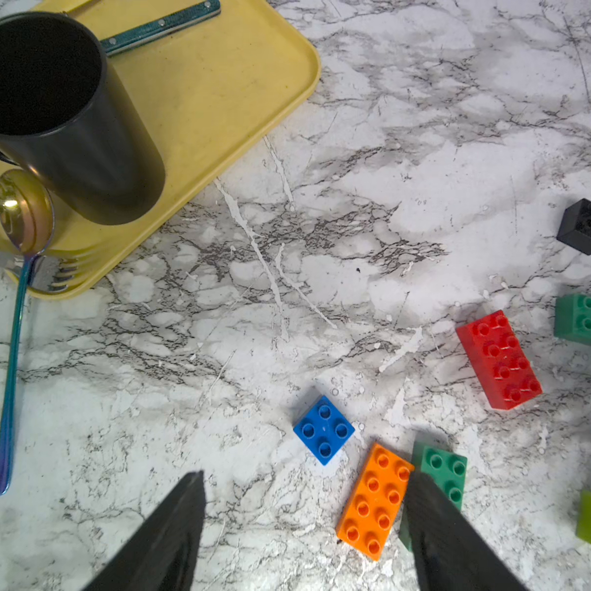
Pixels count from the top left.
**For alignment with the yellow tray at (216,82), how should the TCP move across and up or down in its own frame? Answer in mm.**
Left 73 mm, then up 117 mm

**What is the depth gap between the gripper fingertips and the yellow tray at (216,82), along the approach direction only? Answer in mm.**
Roughly 273 mm

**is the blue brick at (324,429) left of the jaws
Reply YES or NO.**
NO

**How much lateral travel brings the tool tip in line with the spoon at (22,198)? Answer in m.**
Left 0.189 m

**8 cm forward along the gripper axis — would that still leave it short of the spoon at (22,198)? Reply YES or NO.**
YES

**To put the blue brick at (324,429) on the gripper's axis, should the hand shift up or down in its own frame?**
Down

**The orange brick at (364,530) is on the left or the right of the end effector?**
Right

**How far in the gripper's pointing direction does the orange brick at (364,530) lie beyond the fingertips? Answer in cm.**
Roughly 7.0 cm

